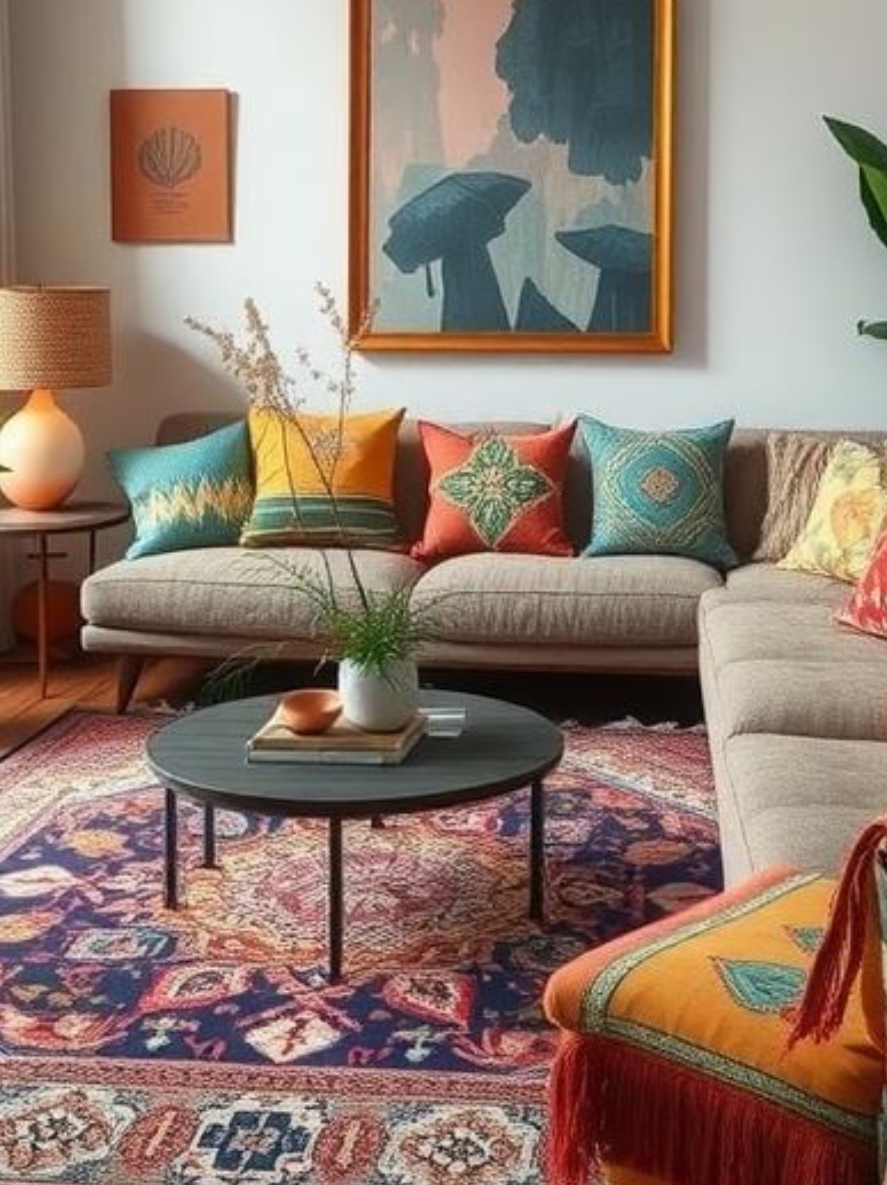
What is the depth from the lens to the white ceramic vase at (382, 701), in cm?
338.7
